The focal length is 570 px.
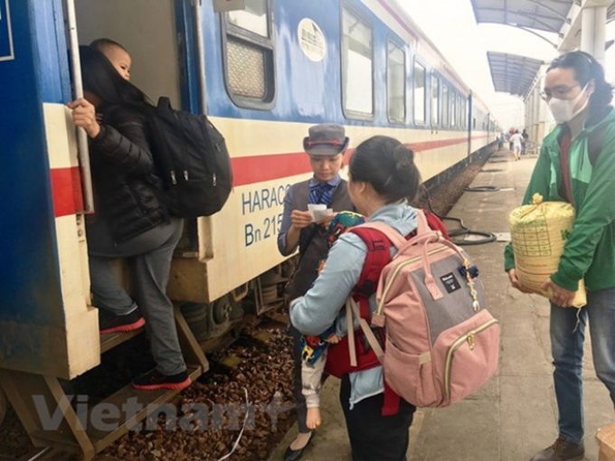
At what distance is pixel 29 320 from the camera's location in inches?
92.0

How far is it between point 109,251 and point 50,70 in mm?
954

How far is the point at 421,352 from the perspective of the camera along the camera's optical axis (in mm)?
1619

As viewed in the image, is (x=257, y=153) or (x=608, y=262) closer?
(x=608, y=262)

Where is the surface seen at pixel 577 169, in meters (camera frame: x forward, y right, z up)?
(2.30, 1.09, 0.25)

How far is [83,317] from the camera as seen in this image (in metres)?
2.33

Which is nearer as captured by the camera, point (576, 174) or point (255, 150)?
point (576, 174)

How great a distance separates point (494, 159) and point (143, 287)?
3142cm

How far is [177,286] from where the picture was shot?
10.3 ft

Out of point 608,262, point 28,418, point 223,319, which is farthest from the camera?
point 223,319

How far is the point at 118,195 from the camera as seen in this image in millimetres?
2668

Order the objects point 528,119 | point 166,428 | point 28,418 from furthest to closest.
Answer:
1. point 528,119
2. point 166,428
3. point 28,418

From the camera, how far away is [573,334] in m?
2.51

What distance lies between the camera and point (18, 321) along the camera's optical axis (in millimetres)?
2387

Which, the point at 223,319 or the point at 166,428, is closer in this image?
the point at 166,428

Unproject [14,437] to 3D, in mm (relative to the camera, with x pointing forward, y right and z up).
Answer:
(3121, -1612, -1144)

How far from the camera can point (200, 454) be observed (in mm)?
3082

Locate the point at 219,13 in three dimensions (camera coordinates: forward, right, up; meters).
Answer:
(3.09, -0.48, 1.19)

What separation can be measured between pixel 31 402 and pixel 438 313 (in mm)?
2064

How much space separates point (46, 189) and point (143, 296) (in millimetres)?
904

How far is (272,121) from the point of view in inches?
147

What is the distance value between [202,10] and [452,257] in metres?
1.96

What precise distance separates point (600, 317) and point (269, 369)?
7.87 feet
